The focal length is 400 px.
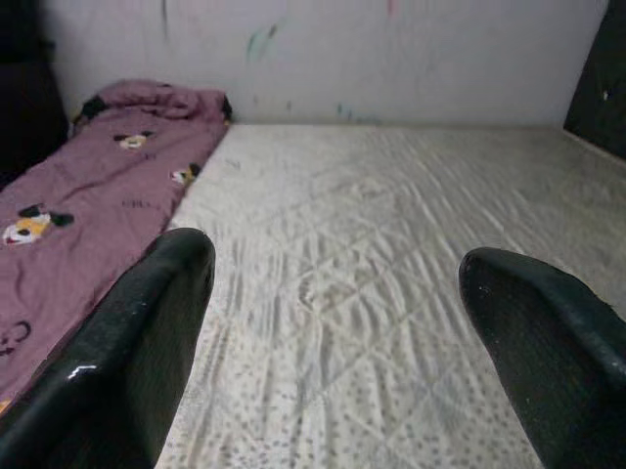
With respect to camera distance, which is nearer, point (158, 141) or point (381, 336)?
point (381, 336)

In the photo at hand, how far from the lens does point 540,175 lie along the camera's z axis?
1092 mm

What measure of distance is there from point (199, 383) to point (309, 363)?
144 mm

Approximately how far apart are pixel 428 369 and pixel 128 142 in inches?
39.67

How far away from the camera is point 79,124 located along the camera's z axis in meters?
1.266

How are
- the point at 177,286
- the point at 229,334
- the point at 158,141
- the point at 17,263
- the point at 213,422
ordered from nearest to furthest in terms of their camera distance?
1. the point at 177,286
2. the point at 213,422
3. the point at 229,334
4. the point at 17,263
5. the point at 158,141

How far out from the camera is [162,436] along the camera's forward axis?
7.6 cm

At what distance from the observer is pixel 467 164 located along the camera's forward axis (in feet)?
3.738

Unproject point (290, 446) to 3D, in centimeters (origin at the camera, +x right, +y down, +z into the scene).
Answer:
(-2.9, 23.6, 43.8)

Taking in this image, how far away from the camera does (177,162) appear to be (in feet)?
3.323

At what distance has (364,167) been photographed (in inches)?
42.94

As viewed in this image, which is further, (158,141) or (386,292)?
(158,141)

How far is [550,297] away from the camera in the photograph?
7.0 cm

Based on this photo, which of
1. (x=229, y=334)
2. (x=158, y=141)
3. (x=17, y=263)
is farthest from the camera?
(x=158, y=141)

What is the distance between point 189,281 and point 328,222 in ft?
2.503

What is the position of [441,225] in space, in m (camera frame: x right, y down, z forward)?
(0.268, -0.018, 0.847)

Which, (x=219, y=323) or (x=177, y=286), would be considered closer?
(x=177, y=286)

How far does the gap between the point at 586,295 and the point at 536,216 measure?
94.7cm

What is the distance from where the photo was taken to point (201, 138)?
115.7 centimetres

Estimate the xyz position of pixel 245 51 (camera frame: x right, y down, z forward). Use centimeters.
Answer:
(-23.1, -59.3, 128.6)

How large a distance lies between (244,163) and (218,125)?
0.835 ft

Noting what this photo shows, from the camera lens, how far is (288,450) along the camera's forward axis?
0.434 metres

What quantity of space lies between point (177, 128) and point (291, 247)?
0.680 meters
